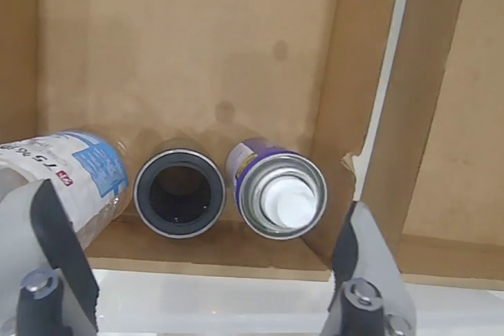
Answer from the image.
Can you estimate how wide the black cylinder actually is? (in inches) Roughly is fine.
2 inches
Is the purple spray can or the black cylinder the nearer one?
the purple spray can
